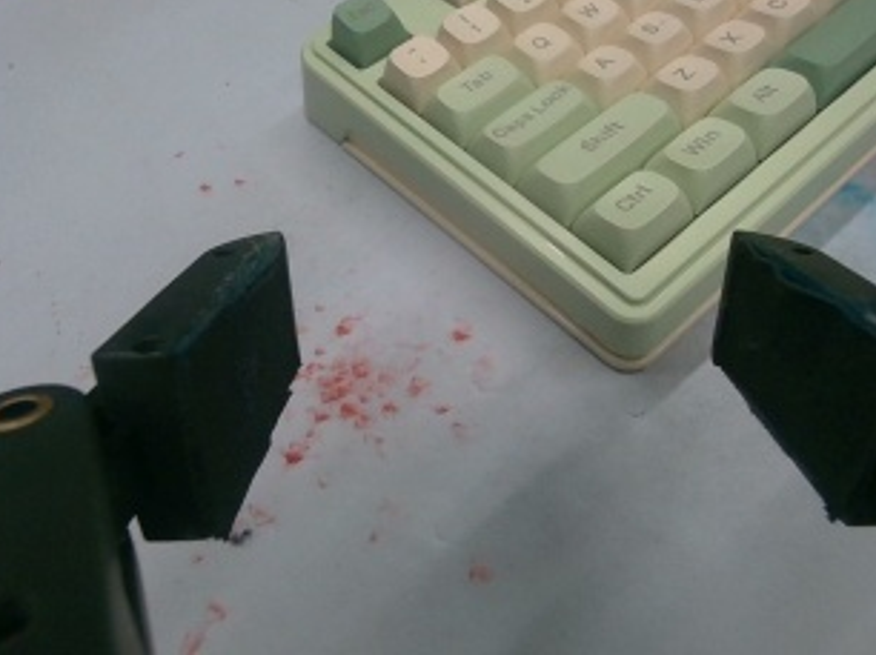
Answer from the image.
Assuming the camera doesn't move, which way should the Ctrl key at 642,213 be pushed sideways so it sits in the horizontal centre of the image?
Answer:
left
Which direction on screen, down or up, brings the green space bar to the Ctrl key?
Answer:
down
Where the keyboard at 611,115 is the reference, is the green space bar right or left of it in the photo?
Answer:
right
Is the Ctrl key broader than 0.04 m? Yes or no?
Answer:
no
